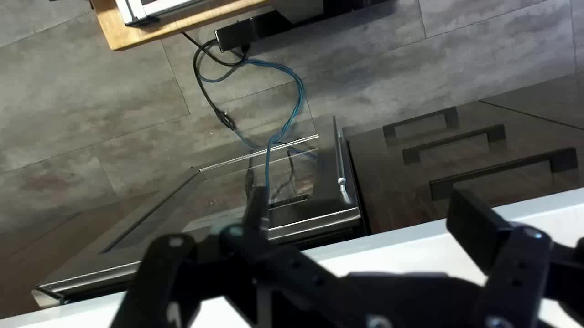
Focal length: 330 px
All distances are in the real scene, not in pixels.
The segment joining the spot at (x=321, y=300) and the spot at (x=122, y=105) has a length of 127.9 centimeters.
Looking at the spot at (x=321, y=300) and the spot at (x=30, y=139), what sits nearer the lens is the spot at (x=321, y=300).
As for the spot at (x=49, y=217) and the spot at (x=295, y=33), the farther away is the spot at (x=49, y=217).
